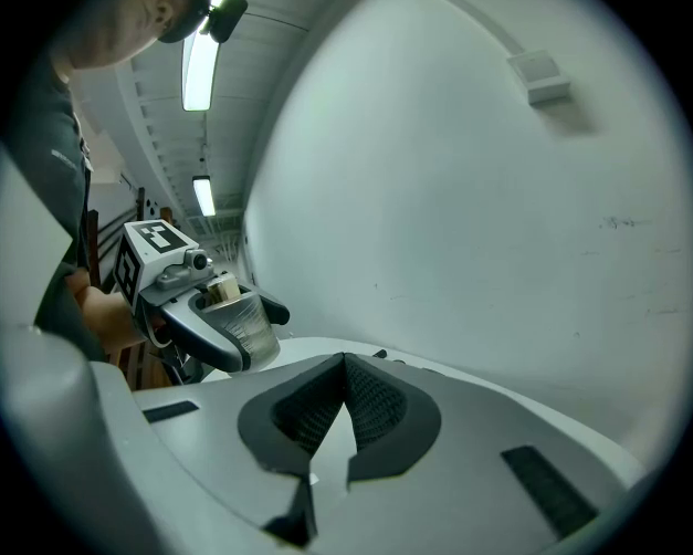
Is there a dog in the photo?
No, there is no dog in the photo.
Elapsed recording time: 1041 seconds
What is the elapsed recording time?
The elapsed recording time is 1041 seconds.
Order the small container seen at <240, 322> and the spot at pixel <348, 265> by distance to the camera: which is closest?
the small container seen at <240, 322>
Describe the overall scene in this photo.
A wide-angle view looks out over a grey and black gripper in an indoor space with pale walls and ceiling lights. On the left, a person in dark clothing is beside a second gripper device with black-and-white markers, which is holding a clear container.
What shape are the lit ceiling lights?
The lit ceiling lights are long rectangles.
